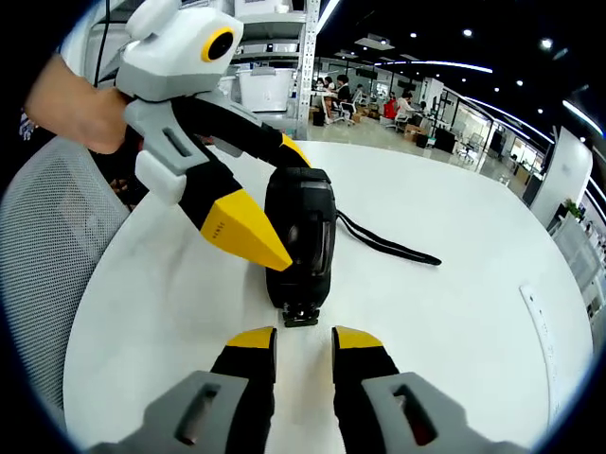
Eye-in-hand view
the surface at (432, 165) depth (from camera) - 43.8 centimeters
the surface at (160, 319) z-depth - 12.1 centimeters
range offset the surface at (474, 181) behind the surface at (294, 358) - 31.7 centimeters
